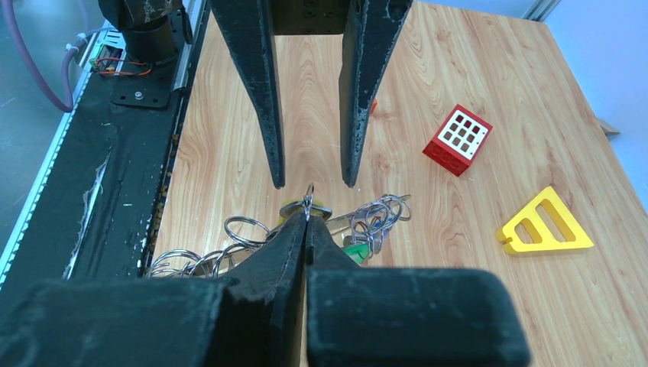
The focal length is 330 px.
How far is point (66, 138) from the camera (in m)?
0.39
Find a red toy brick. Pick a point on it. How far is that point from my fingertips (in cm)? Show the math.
Where the fingertips would meet: at (307, 221), depth: about 14.9 cm
Red toy brick: at (453, 148), depth: about 45.7 cm
Ahead = object depth - fingertip depth = 45.7 - 14.9 = 30.8 cm
Right of the fingertips: about 19.1 cm
Down from the fingertips: about -6.4 cm
Straight-line distance = sqrt(ahead^2 + right^2 + down^2) = sqrt(30.8^2 + 19.1^2 + (-6.4)^2) = 36.8 cm
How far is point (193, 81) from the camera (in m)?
0.48
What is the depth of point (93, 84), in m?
0.43
